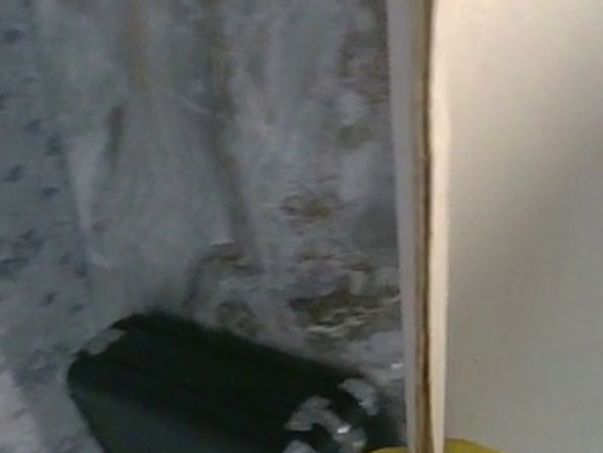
The spot at column 185, row 29 or the spot at column 195, row 330: which one is farther away from the camera?
The spot at column 195, row 330
what depth is the spot at column 227, row 405 at
0.413 m
How far back from the lens is the spot at column 357, row 336?
0.391 m
What is the depth value of the spot at column 177, row 328?
0.495 m
depth of the spot at column 94, row 49
0.400 m
What's the depth of the spot at column 71, row 85 in this frame?
0.432 m
Determine the distance from the spot at column 185, row 29 to the spot at column 227, row 405.
0.188 m
